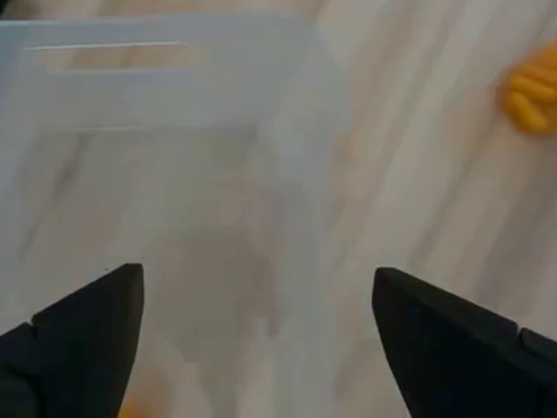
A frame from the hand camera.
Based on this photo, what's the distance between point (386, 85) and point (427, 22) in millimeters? 35 mm
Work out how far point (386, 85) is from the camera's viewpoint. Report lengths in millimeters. 214 mm
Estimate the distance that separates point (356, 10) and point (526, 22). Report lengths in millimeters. 77 mm
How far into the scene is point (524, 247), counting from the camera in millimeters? 214 mm
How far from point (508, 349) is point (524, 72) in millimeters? 174 mm
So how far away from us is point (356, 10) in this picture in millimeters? 216 mm
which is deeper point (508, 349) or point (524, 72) point (524, 72)
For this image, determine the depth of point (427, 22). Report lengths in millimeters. 219 mm
